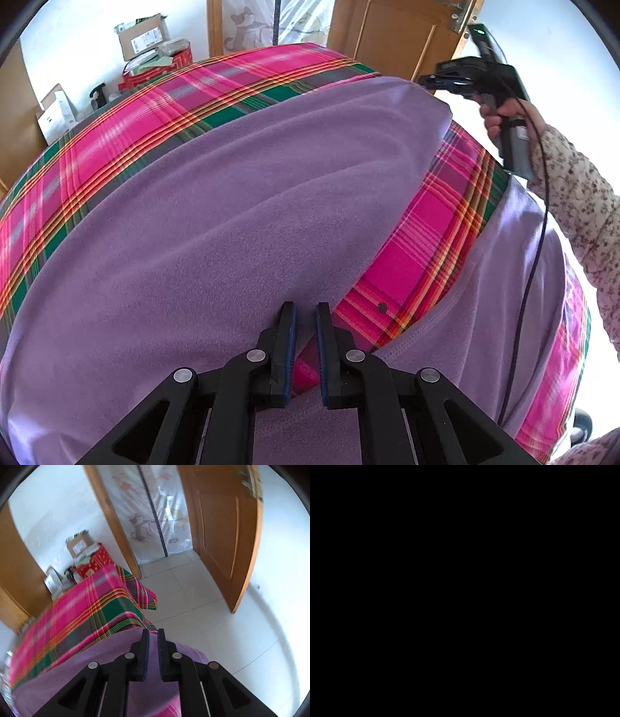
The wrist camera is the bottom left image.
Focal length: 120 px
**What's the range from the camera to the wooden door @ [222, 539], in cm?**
63.5

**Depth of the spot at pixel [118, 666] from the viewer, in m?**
0.065

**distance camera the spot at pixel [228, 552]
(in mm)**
643

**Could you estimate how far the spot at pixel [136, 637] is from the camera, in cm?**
14.0

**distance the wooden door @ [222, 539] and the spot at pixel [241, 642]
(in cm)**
73.6

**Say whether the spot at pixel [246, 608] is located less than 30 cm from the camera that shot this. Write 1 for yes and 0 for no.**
0

